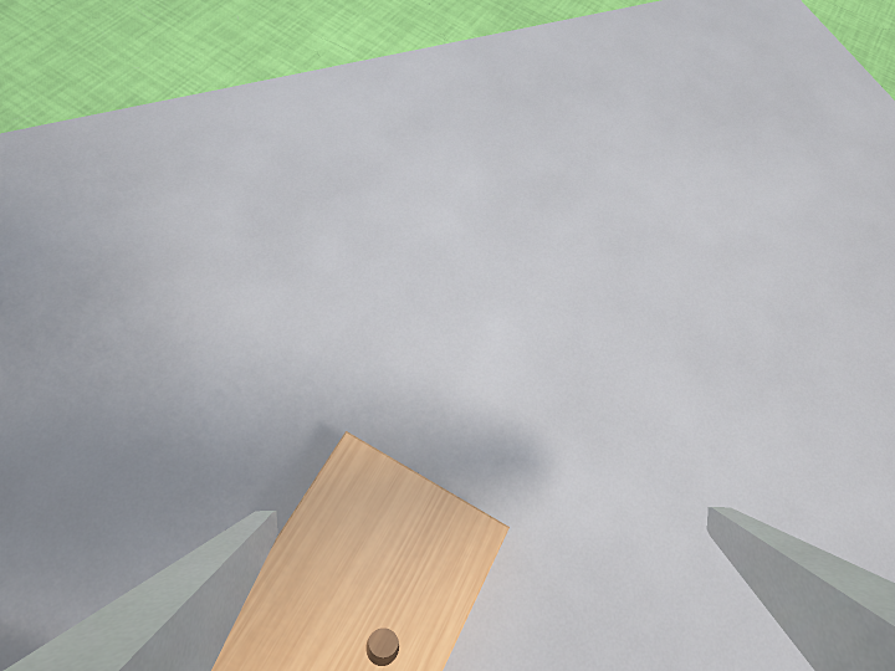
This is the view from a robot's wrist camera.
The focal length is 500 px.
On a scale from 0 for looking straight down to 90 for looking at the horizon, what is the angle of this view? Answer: 23°.
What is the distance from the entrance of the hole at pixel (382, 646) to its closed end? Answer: 1 centimeter.
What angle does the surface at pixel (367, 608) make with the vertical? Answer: 90°.
